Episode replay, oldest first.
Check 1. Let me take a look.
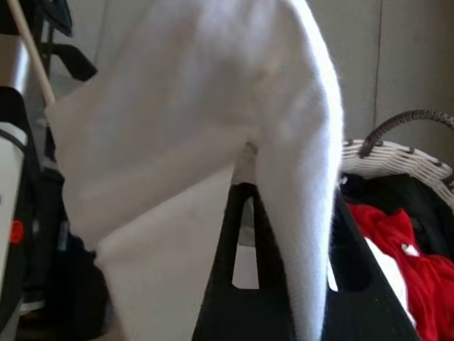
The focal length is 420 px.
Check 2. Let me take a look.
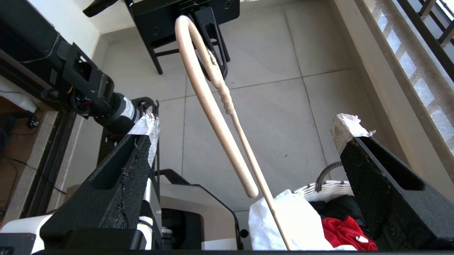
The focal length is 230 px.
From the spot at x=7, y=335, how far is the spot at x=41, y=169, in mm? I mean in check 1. 166
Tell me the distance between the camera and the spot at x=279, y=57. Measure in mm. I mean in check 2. 1252
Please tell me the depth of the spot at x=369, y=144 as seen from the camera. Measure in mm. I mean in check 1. 541
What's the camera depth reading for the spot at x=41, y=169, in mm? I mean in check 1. 454
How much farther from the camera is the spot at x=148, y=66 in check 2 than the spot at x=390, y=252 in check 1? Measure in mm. 935
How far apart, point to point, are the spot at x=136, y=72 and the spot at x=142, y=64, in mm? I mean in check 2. 68
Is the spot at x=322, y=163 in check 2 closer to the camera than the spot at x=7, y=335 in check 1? no
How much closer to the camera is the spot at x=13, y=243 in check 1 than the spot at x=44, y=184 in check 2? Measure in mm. 703
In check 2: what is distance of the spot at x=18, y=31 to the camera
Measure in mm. 306
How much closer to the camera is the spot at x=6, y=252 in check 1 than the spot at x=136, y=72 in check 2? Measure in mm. 1032
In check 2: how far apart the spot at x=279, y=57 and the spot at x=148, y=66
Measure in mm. 796
